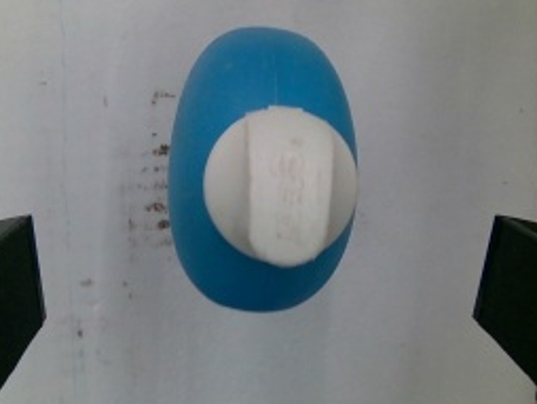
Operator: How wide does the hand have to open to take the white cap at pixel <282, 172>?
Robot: 3.2 centimeters.
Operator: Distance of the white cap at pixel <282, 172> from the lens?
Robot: 8.8 centimeters.
